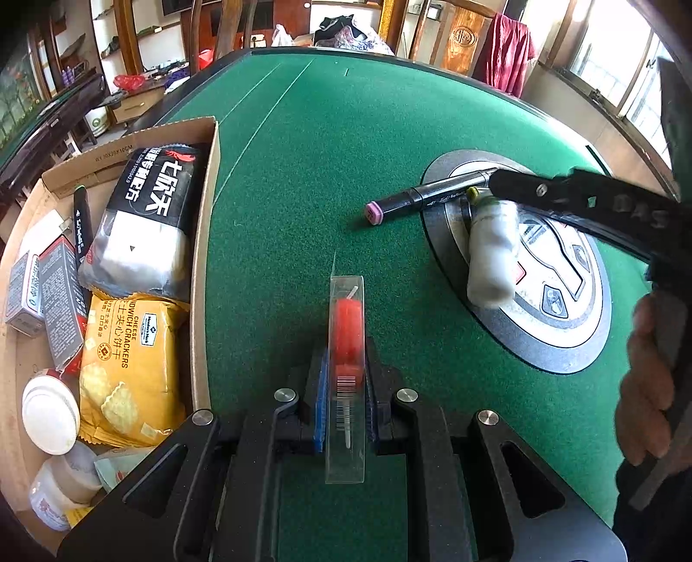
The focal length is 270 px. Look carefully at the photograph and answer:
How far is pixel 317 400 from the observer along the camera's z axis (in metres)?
0.077

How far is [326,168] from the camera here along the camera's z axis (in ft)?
0.628

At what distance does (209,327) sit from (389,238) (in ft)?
0.387

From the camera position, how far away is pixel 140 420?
0.250 feet

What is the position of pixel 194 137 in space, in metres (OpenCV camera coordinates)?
(-0.112, -0.110, 0.159)

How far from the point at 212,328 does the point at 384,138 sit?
0.697ft

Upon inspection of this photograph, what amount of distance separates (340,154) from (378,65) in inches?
12.67

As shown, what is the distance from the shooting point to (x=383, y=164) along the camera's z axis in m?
0.201

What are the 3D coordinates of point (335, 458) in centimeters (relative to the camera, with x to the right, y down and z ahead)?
(-0.3, 6.7, 8.6)

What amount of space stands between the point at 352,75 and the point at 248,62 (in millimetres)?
201

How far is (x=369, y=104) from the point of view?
0.841 ft

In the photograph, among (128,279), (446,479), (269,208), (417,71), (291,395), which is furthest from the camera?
(417,71)

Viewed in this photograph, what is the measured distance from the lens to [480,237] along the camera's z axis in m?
0.142

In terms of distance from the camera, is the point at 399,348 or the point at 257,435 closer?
the point at 257,435

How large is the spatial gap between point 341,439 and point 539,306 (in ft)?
0.523

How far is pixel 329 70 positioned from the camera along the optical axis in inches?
12.25

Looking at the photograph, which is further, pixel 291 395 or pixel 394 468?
pixel 394 468

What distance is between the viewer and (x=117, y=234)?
95 mm

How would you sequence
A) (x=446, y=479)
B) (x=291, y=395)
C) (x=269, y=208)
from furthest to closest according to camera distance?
(x=269, y=208) → (x=291, y=395) → (x=446, y=479)

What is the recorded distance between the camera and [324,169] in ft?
0.625

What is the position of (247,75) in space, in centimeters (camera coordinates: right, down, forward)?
(-14.3, -31.3, 29.3)

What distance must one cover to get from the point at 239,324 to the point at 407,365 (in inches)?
3.50

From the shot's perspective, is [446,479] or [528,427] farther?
[528,427]
